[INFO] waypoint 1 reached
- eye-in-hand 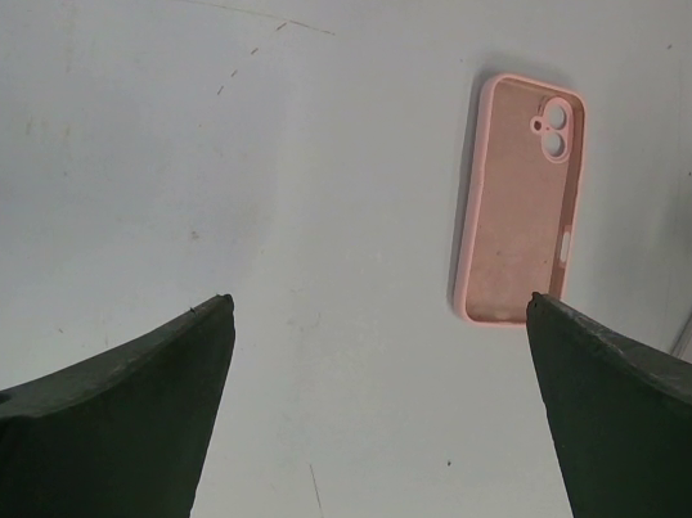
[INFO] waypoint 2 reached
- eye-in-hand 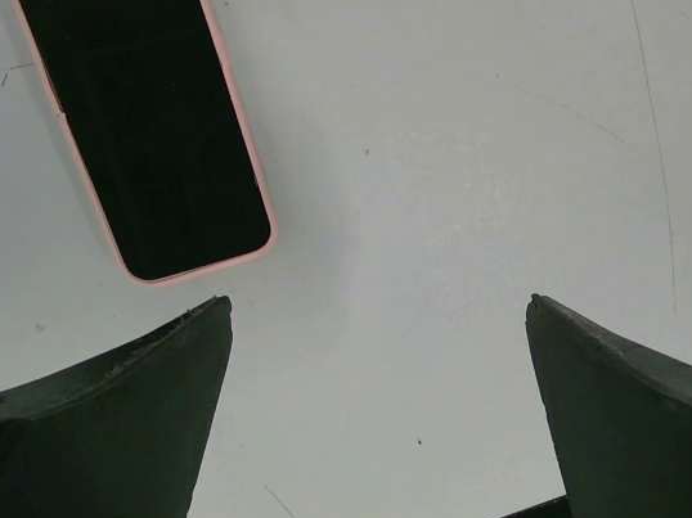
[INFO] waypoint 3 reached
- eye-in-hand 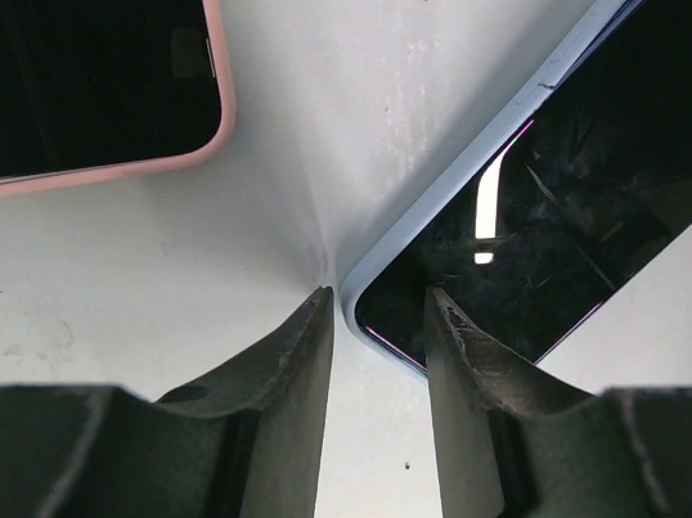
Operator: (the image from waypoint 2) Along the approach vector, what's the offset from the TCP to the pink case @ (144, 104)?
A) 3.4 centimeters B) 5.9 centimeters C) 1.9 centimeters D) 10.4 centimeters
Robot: D) 10.4 centimeters
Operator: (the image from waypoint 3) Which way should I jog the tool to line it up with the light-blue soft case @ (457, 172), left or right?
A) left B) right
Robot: B) right
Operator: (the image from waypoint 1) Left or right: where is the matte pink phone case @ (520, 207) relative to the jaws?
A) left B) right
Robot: B) right
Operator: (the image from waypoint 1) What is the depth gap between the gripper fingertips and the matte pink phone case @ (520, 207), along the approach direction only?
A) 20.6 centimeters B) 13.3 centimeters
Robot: B) 13.3 centimeters
